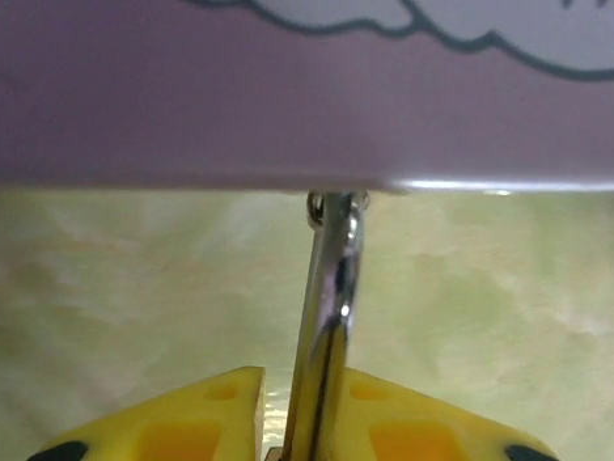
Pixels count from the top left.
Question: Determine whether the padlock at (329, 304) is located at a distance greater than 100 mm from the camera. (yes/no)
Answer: No.

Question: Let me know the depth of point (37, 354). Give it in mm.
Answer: Approx. 94 mm.

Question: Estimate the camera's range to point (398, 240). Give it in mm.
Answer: Approx. 126 mm.

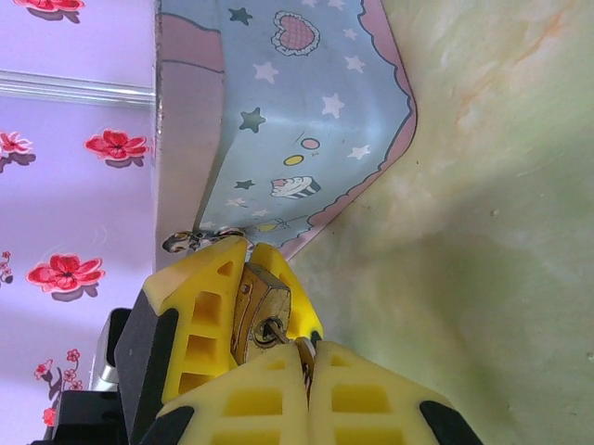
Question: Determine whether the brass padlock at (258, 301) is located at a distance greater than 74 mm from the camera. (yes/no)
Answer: Yes.

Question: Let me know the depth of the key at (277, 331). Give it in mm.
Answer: Approx. 112 mm.

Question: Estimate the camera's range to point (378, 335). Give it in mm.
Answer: Approx. 132 mm.

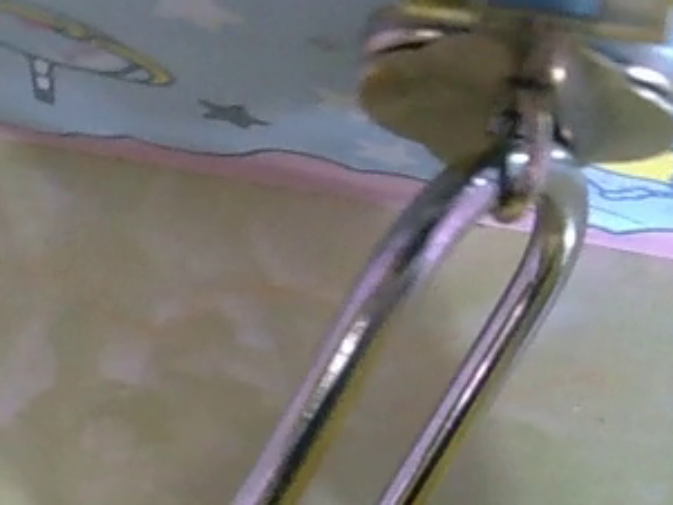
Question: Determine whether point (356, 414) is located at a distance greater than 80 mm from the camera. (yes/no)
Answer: Yes.

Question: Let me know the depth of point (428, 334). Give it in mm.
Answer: Approx. 103 mm.

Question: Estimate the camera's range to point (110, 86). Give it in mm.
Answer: Approx. 86 mm.

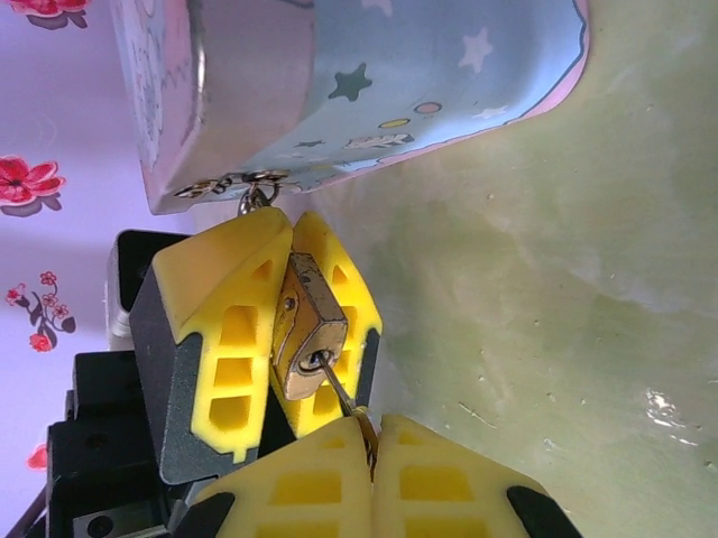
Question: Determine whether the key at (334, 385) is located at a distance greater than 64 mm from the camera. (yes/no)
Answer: Yes.

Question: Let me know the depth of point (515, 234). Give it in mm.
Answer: Approx. 110 mm.

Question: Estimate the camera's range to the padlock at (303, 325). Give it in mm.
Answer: Approx. 103 mm.

